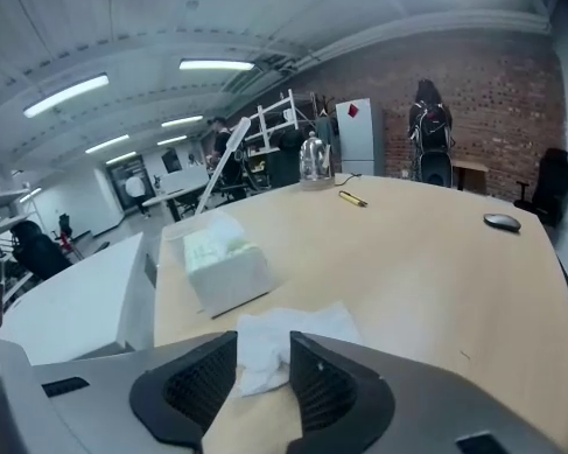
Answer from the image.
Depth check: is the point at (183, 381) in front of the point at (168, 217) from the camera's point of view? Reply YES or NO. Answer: YES
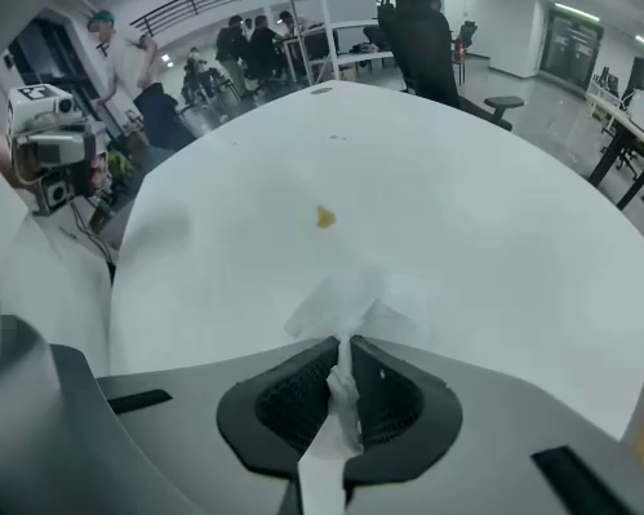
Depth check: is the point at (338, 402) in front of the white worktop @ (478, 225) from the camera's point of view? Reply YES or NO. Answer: YES
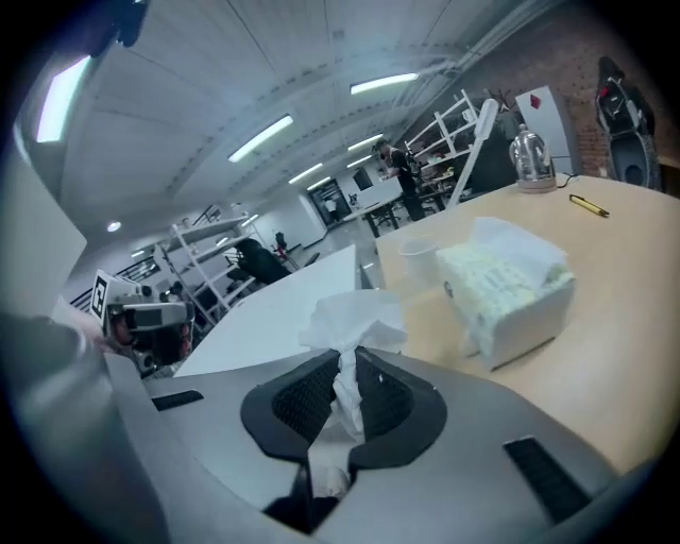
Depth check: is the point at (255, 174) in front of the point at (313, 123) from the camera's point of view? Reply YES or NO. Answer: NO
